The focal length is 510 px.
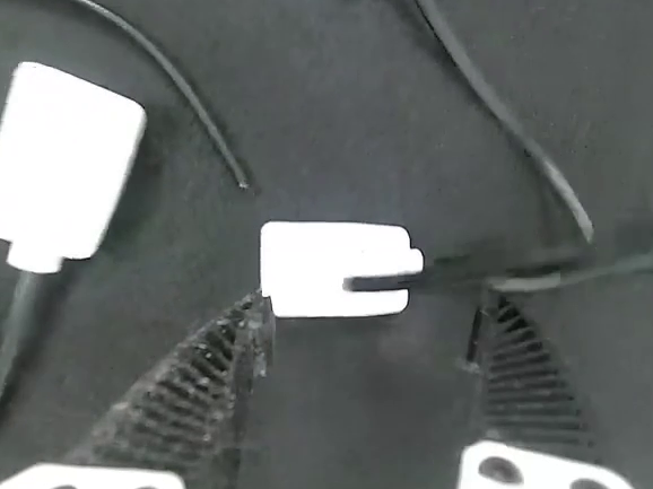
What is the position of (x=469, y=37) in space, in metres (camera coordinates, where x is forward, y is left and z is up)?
(0.190, -0.053, 0.076)

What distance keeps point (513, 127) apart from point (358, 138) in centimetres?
6.3

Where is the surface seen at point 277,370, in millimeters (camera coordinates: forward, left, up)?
(190, 18, -47)

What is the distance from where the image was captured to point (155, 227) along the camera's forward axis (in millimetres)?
172

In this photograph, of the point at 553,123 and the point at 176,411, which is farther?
the point at 553,123

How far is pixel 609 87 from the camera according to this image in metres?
0.21

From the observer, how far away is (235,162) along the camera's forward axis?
17.4 centimetres

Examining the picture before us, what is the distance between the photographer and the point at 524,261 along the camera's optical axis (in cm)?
21.0

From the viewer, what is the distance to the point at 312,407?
0.642ft

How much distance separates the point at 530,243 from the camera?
0.21 meters

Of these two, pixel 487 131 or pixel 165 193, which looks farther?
pixel 487 131

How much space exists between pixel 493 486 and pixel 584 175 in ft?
0.56

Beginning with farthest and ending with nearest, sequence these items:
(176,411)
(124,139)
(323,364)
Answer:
(323,364)
(124,139)
(176,411)

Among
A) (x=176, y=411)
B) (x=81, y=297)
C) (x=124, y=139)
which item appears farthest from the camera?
(x=81, y=297)

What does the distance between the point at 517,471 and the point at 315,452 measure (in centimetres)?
13.6

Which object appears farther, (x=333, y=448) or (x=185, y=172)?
(x=333, y=448)

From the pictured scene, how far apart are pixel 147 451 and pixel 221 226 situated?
10.3cm

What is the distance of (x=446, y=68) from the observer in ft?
0.62

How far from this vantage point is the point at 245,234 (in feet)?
0.59

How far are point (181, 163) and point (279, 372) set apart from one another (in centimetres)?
8.3

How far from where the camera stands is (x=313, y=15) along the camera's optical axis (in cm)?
17.4

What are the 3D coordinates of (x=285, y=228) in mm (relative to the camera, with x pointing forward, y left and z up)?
(179, 14, 6)

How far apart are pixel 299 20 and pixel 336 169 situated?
0.169ft
